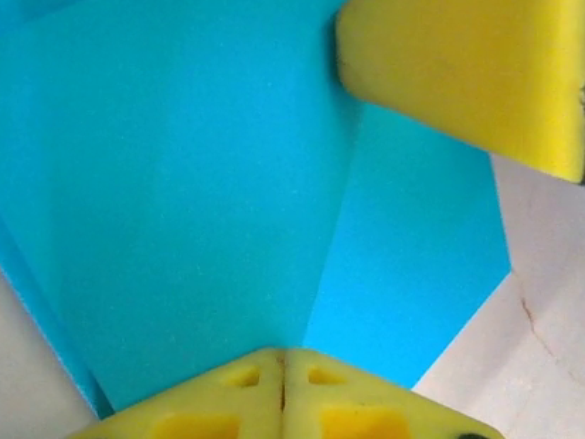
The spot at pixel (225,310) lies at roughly 0.085 m from the camera.
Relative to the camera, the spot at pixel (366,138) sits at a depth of 0.101 m.
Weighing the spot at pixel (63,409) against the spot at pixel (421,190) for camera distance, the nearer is the spot at pixel (63,409).
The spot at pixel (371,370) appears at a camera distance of 0.114 m.
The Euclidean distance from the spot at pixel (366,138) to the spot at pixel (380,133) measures 0.004 m.
